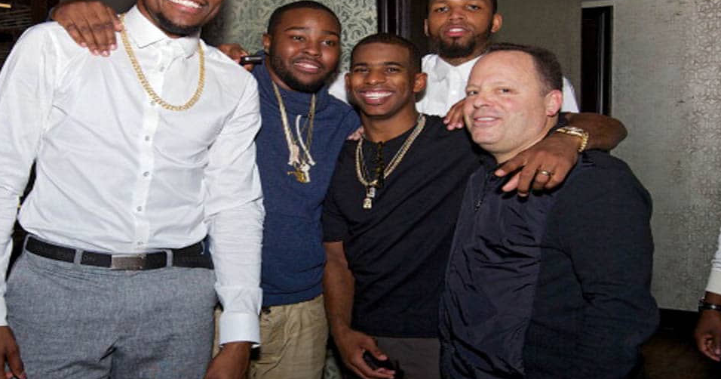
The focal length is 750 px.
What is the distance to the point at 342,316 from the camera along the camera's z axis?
215 cm

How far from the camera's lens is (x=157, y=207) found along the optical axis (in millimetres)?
1746

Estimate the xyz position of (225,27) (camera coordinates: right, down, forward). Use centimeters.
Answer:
(-54, -65, 300)

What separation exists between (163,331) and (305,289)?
1.79 ft

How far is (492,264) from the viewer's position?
5.03 feet

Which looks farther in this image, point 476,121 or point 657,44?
point 657,44

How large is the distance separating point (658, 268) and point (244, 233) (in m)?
4.51

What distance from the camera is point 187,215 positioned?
5.95 feet

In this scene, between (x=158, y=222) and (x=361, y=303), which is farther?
(x=361, y=303)

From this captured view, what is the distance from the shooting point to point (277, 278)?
2136mm

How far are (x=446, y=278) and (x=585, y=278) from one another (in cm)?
35

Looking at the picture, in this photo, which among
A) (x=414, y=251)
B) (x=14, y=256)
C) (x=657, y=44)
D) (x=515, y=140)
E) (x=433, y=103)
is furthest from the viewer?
(x=657, y=44)

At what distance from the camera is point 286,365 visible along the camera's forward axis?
7.37ft

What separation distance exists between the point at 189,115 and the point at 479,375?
2.90ft

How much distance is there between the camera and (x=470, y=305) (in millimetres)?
1569

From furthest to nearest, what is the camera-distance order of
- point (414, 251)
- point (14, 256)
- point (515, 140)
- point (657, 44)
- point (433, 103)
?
point (657, 44) → point (14, 256) → point (433, 103) → point (414, 251) → point (515, 140)

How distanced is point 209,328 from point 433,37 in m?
1.20

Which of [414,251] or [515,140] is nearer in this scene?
[515,140]

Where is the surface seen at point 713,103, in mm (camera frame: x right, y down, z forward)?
(2483, -604, 5393)

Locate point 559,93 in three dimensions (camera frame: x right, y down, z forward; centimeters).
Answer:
(43, -21, 162)

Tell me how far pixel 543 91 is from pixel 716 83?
4363 millimetres

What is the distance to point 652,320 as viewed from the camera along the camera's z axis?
1386mm

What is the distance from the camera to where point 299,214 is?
83.8 inches
